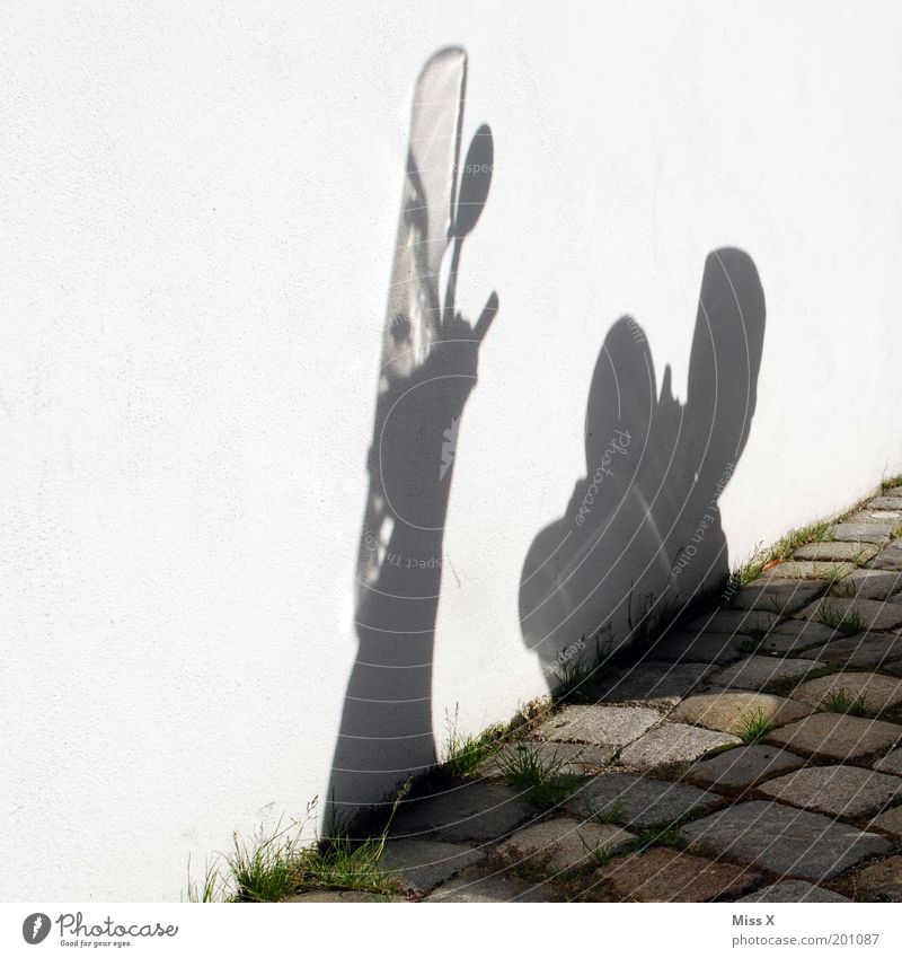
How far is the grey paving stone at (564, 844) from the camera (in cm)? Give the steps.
Opposite edges: (504, 863), (630, 832)
True span ≈ 27.3 cm
Apparent span = sqrt((630 - 504)^2 + (863 - 832)^2) = 130 px
Focal length ≈ 1060 px
Distance from the camera = focal length * true span / apparent span = 1060 * 27.3 / 130 = 222.6 cm
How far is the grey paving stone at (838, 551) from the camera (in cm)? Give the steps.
Opposite edges: (793, 552), (876, 551)
True span ≈ 32.3 cm
Apparent span = sqrt((876 - 793)^2 + (552 - 551)^2) = 83 px
Distance from the camera = focal length * true span / apparent span = 1060 * 32.3 / 83 = 412.5 cm
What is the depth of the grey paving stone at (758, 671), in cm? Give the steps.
Opposite edges: (711, 683), (819, 664)
True span ≈ 32.1 cm
Apparent span = sqrt((819 - 711)^2 + (683 - 664)^2) = 110 px
Distance from the camera = focal length * true span / apparent span = 1060 * 32.1 / 110 = 309.3 cm
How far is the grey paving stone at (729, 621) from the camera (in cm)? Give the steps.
Opposite edges: (692, 622), (774, 626)
True span ≈ 27.1 cm
Apparent span = sqrt((774 - 692)^2 + (626 - 622)^2) = 82 px
Distance from the camera = focal length * true span / apparent span = 1060 * 27.1 / 82 = 350.3 cm
